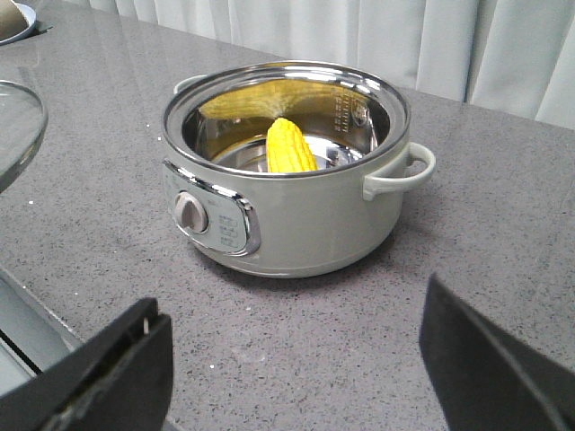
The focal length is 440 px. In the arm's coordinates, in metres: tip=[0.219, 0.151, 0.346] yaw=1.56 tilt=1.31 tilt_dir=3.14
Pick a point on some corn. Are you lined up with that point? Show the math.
Corn: pixel (290, 154)
Spot straight below the gripper: below the picture
Gap right in the picture ≈ -0.003 m
Gap up in the picture ≈ 0.307 m
Picture right, in the arm's axes = (cos(yaw), sin(yaw)) = (cos(1.56), sin(1.56)) = (0.011, 1.000)
Picture up, in the arm's axes = (-sin(yaw), cos(yaw)) = (-1.000, 0.011)
Move = gap right × picture right + gap up × picture up = -0.003 × (0.011, 1.000) + 0.307 × (-1.000, 0.011) = (-0.307, 0.000) m
Goal = tip + move = (0.219, 0.151) + (-0.307, 0.000) = (-0.088, 0.151) m
Distance to move = √((-0.307)² + 0.000²) = 0.307 m
Lined up (within 0.02 m)? 0.307 ≥ 0.02, so no
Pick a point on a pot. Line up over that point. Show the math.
Pot: pixel (262, 224)
Spot straight below the gripper: below the picture
Gap right in the picture ≈ -0.028 m
Gap up in the picture ≈ 0.213 m
Picture right, in the arm's axes = (cos(yaw), sin(yaw)) = (cos(1.56), sin(1.56)) = (0.011, 1.000)
Picture up, in the arm's axes = (-sin(yaw), cos(yaw)) = (-1.000, 0.011)
Move = gap right × picture right + gap up × picture up = -0.028 × (0.011, 1.000) + 0.213 × (-1.000, 0.011) = (-0.213, -0.026) m
Goal = tip + move = (0.219, 0.151) + (-0.213, -0.026) = (0.006, 0.125) m
Distance to move = √((-0.213)² + (-0.026)²) = 0.215 m
Lined up before the move (within 0.02 m)? 0.215 ≥ 0.02, so no
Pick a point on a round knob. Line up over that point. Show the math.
Round knob: pixel (190, 215)
Spot straight below the gripper: below the picture
Gap right in the picture ≈ -0.094 m
Gap up in the picture ≈ 0.236 m
Picture right, in the arm's axes = (cos(yaw), sin(yaw)) = (cos(1.56), sin(1.56)) = (0.011, 1.000)
Picture up, in the arm's axes = (-sin(yaw), cos(yaw)) = (-1.000, 0.011)
Move = gap right × picture right + gap up × picture up = -0.094 × (0.011, 1.000) + 0.236 × (-1.000, 0.011) = (-0.237, -0.091) m
Goal = tip + move = (0.219, 0.151) + (-0.237, -0.091) = (-0.018, 0.060) m
Distance to move = √((-0.237)² + (-0.091)²) = 0.254 m
Lined up before the move (within 0.02 m)? 0.254 ≥ 0.02, so no
